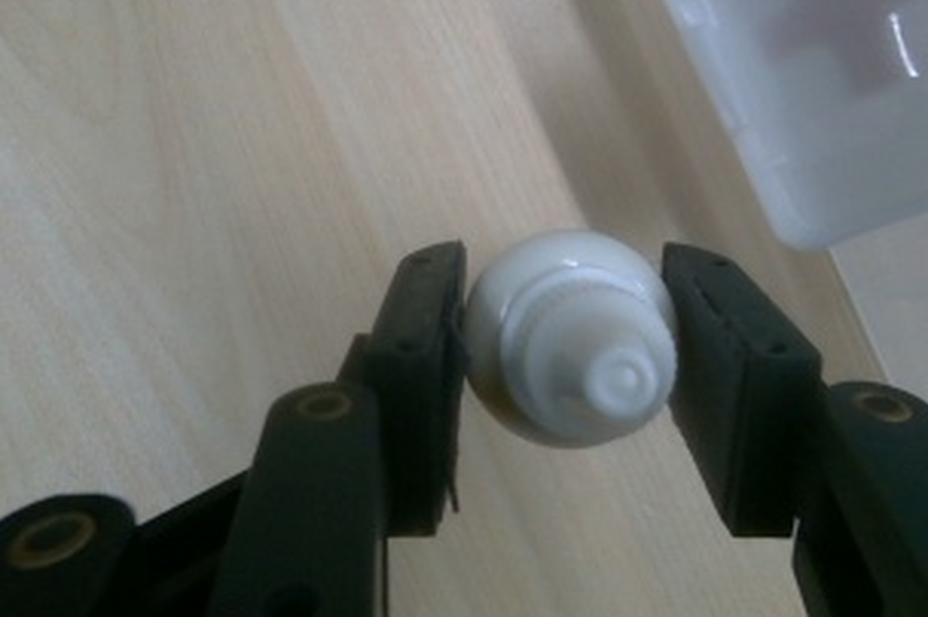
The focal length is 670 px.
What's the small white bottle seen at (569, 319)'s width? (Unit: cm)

Around 2.7 cm

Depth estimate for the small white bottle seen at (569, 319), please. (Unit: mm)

Around 78 mm

